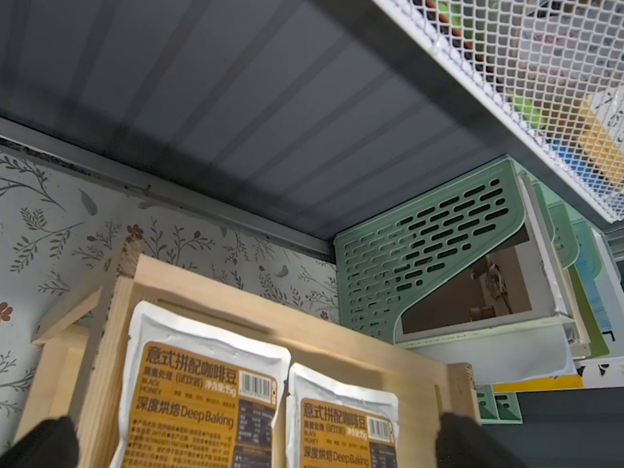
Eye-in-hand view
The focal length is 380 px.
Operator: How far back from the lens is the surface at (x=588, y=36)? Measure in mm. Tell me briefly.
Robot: Seen from the camera, the surface at (x=588, y=36) lies at a depth of 182 mm.
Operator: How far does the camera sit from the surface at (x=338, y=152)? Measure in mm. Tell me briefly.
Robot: The distance between the lens and the surface at (x=338, y=152) is 460 mm.
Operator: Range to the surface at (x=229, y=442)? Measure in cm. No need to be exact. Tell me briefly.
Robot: The surface at (x=229, y=442) is at a depth of 18 cm.
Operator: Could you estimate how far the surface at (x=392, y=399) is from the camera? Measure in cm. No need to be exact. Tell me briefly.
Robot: In this image, the depth of the surface at (x=392, y=399) is roughly 28 cm.
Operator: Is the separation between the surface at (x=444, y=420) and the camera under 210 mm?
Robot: Yes.
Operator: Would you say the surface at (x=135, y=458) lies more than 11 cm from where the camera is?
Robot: Yes.
